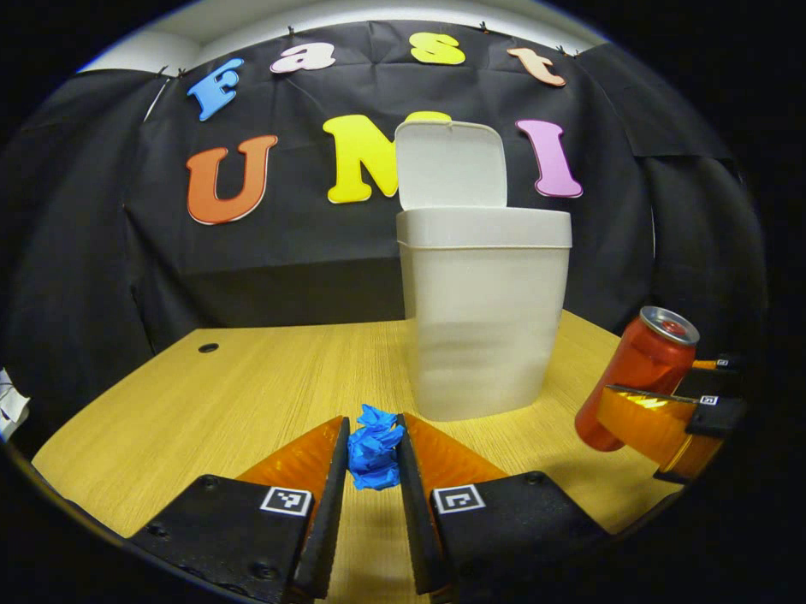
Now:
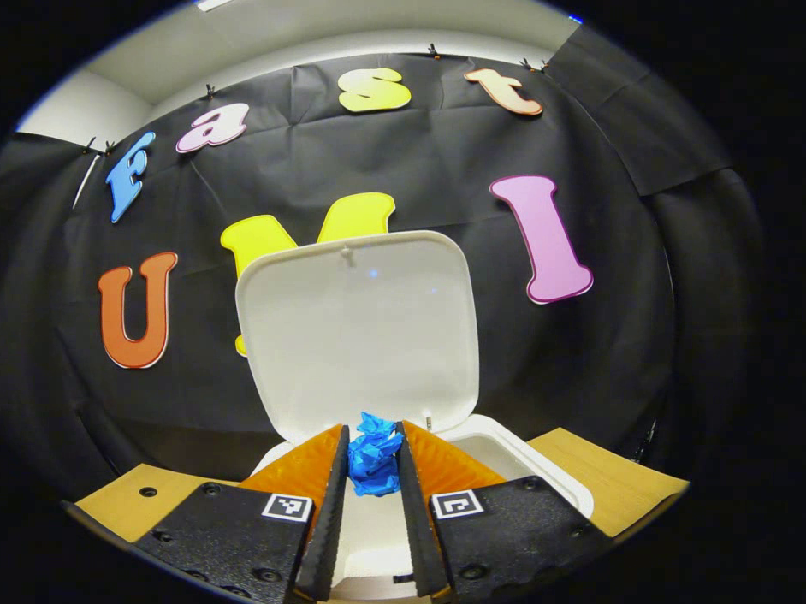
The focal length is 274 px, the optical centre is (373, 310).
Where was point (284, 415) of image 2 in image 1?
[407, 200]
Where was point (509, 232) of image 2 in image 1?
[526, 151]
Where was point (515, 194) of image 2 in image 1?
[533, 130]
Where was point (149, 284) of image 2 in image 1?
[248, 157]
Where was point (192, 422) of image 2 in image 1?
[278, 259]
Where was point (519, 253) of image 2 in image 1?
[532, 164]
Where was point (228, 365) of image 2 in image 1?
[323, 210]
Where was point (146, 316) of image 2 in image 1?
[243, 179]
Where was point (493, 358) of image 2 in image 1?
hidden
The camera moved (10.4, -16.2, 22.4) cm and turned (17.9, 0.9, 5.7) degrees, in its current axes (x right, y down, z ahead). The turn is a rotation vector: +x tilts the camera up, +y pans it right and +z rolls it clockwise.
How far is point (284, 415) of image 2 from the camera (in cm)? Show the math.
In image 1: (407, 200)
Lens distortion: too large to triangulate
Depth ≈ 19.8 cm
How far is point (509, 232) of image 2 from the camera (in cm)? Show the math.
In image 1: (526, 151)
Lens distortion: too large to triangulate
Depth ≈ 45.1 cm
